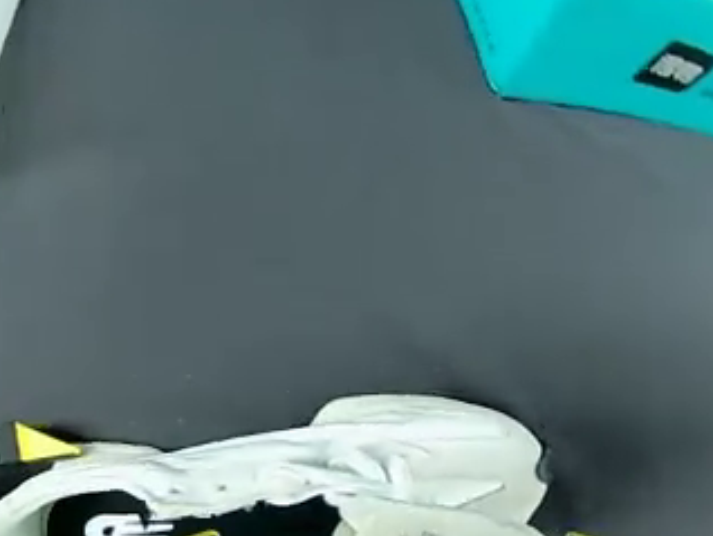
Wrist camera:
Operator: How far is the point at (483, 402) from where the picture was taken (inches)? Leave out the unit.
Robot: 10.4
Operator: From where this photo was taken, how far away is the point at (617, 467) (inches)? Leave out the unit.
Robot: 10.3
Operator: I want to know how far the point at (673, 209) is from the camera. Use inches. Leave out the unit.
Robot: 12.7
Operator: Of the point at (427, 162) and the point at (182, 420), which one is farther from the camera?
Robot: point at (427, 162)
Operator: Which one is farther, camera-wise: the point at (489, 454) or the point at (705, 404)?
Robot: point at (705, 404)
